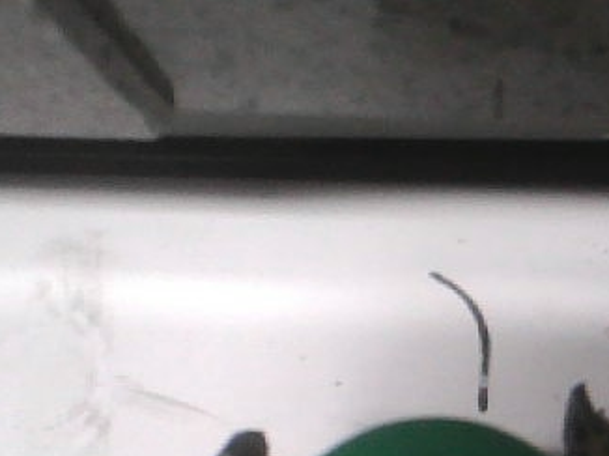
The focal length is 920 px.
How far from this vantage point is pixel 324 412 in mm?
175

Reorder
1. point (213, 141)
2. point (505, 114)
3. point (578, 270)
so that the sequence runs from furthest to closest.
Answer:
1. point (213, 141)
2. point (578, 270)
3. point (505, 114)

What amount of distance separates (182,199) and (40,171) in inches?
1.23

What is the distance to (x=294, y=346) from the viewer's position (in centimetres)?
17.9

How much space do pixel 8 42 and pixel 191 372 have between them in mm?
89

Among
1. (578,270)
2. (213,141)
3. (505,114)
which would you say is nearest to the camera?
(505,114)

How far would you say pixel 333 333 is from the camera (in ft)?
0.58

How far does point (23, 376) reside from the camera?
0.19 meters

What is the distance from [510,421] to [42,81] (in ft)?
0.33

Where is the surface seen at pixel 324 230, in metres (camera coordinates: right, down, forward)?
(0.004, 0.001, 0.185)

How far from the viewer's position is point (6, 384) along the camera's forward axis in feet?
0.62

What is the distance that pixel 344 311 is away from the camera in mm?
179

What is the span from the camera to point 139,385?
18.3 centimetres

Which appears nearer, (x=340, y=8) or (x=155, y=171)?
(x=340, y=8)

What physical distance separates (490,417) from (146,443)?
0.07 metres

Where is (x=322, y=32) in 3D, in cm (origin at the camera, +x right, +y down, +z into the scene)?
(0.2, -2.3, 10.8)

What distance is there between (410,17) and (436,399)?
8.9 cm

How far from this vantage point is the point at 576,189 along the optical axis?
0.18m

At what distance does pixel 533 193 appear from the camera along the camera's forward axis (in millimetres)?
179

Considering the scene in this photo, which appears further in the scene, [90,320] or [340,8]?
[90,320]

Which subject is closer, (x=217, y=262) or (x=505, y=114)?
(x=505, y=114)

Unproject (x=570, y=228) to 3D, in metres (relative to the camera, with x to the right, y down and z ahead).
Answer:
(0.052, 0.000, 0.175)
